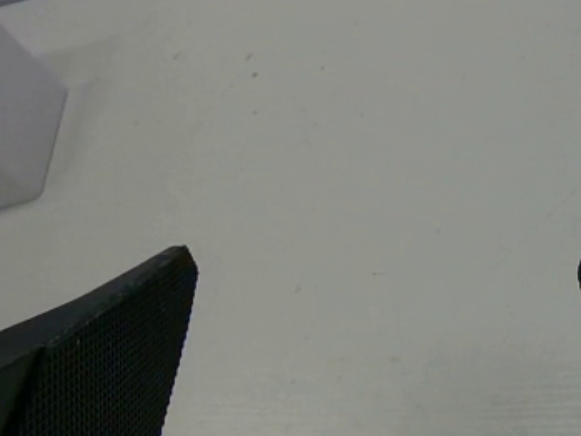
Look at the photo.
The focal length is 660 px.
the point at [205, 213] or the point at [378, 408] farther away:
The point at [205, 213].
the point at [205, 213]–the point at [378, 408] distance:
23.0 centimetres.
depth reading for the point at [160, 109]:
66.3 centimetres.
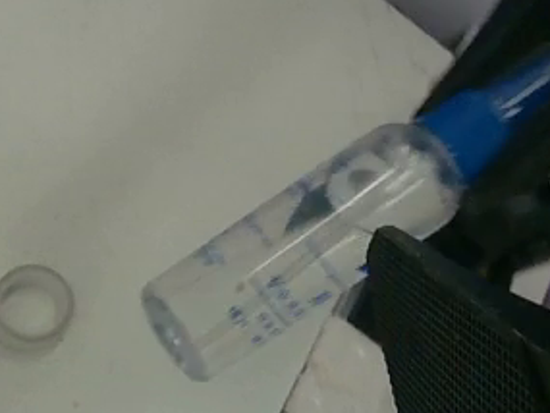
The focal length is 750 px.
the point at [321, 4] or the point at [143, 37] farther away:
The point at [321, 4].
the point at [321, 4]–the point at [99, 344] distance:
41.0 centimetres.
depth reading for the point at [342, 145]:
65.7 centimetres.
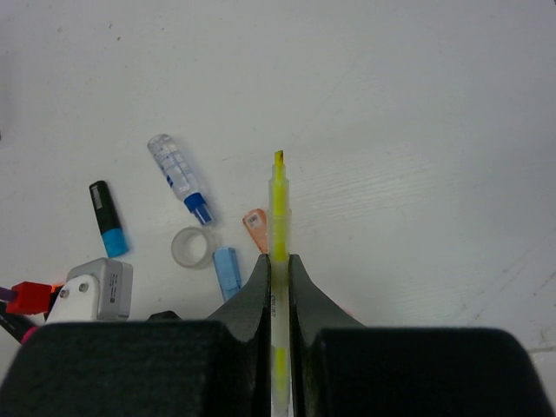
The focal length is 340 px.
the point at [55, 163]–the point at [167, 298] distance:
26.3 centimetres.
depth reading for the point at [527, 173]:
35.5 centimetres.
